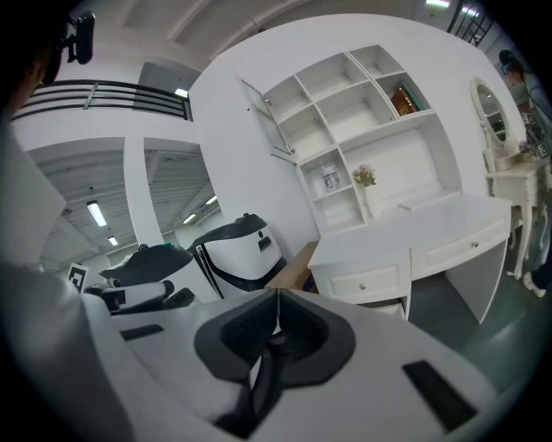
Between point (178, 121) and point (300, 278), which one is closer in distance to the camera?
point (300, 278)

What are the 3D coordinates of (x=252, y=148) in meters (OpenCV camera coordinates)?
(-0.251, -0.718, 1.167)

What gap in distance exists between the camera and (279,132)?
0.72m

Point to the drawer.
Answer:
(390, 305)

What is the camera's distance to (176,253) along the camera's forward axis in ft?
1.54

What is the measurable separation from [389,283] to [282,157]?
726 millimetres

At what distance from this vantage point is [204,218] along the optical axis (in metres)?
5.01

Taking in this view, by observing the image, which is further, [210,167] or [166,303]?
[210,167]

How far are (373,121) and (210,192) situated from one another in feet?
13.55

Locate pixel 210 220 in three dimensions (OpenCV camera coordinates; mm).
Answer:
(-2691, -61, 4891)

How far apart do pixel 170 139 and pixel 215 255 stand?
5.311ft

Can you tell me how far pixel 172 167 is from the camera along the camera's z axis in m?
1.98

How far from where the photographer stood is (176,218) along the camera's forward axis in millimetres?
4666

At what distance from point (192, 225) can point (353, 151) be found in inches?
260.14

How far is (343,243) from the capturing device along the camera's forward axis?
1.952 feet

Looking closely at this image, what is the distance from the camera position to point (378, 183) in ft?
2.50

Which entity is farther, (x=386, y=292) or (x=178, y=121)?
(x=178, y=121)

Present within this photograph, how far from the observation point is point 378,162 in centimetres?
73.0
